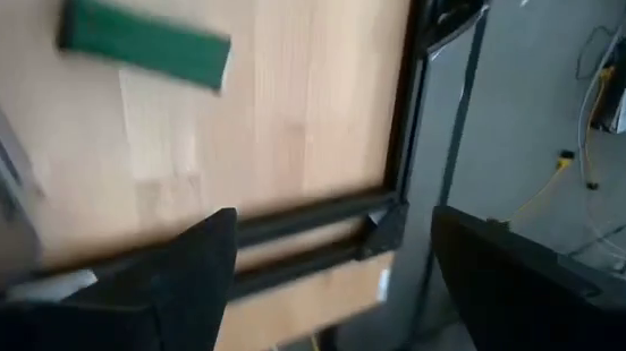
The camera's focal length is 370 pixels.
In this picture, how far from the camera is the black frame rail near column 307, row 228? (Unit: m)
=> 0.344 m.
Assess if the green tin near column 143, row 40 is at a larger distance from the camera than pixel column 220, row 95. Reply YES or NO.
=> NO.
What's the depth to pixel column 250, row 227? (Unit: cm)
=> 31.4 cm.
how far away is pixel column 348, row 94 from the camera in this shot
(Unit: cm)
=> 32.5 cm.
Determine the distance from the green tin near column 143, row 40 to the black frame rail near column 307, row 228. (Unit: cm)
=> 22.0 cm.
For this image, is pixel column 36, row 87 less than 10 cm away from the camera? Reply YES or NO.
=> NO.
